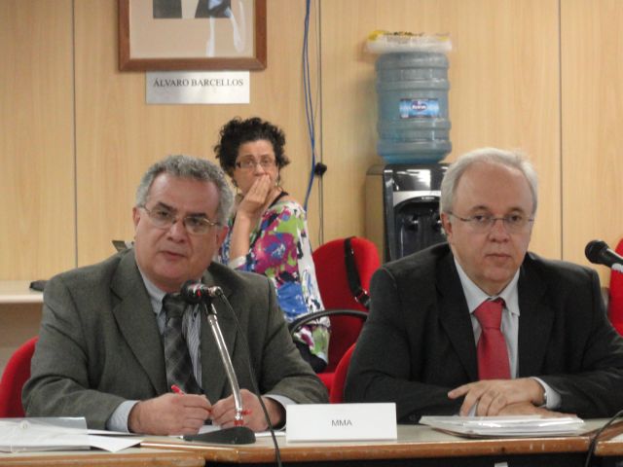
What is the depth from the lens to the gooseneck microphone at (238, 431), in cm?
426.5
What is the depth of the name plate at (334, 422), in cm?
404.6
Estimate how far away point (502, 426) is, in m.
4.134
